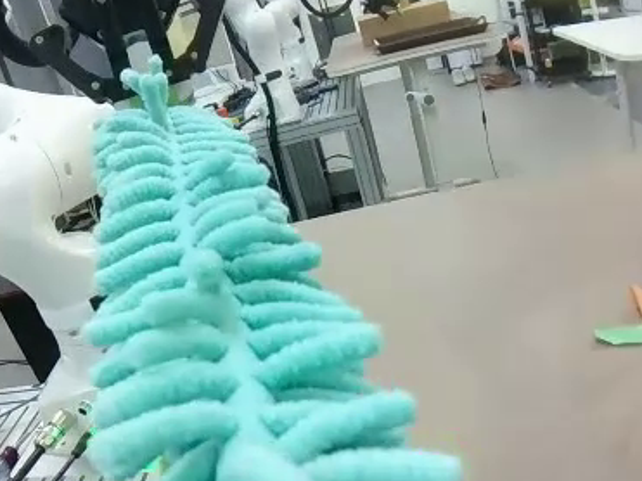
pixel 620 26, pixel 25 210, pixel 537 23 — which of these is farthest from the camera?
pixel 537 23

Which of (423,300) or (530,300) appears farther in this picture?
(423,300)

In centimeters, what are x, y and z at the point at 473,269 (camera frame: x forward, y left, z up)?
(62.4, -15.5, -2.8)

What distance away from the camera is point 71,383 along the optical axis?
2.229 ft

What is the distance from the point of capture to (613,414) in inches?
15.40

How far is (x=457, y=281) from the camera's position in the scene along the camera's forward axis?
610 mm

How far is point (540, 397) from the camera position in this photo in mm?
430

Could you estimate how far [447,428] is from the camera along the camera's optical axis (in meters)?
0.429

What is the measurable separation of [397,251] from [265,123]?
1502 mm

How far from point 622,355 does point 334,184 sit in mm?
2459

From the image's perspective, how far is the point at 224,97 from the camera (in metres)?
2.690

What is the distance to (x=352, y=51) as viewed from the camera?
242.9 centimetres

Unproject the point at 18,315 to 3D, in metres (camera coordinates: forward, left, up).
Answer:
(2.136, 1.129, -0.275)

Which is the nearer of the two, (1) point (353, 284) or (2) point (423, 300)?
(2) point (423, 300)

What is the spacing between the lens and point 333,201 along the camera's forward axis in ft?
9.239

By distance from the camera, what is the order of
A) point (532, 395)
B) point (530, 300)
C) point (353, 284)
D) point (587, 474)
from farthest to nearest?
1. point (353, 284)
2. point (530, 300)
3. point (532, 395)
4. point (587, 474)

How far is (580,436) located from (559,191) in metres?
0.413

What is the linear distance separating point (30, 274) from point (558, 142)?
3338 millimetres

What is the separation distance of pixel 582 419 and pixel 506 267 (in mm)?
234

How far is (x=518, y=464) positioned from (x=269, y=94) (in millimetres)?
1838

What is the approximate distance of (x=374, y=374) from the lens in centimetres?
51.3

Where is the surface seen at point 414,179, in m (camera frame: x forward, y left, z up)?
(3.315, -0.502, 0.329)

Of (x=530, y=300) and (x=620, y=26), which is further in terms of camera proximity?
(x=620, y=26)
